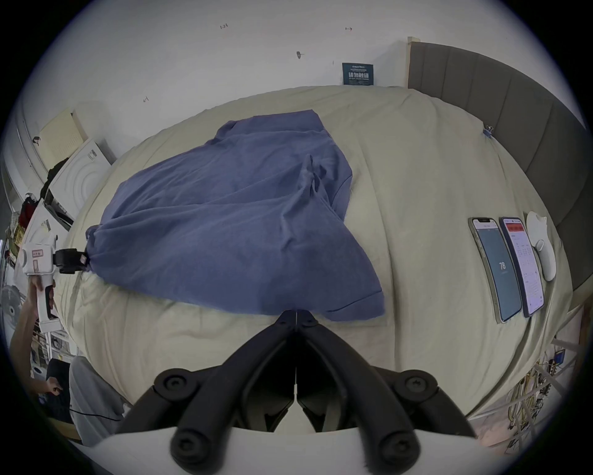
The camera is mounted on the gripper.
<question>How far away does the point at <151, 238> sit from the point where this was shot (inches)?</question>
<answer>about 8.3 in</answer>
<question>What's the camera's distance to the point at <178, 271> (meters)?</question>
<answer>about 0.177 m</answer>
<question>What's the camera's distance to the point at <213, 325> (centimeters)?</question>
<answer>about 14.8 cm</answer>
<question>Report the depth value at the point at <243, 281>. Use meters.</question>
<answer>about 0.160 m</answer>
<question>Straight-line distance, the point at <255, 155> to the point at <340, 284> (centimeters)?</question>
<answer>about 24.5 cm</answer>
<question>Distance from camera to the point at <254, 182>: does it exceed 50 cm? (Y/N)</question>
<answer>N</answer>
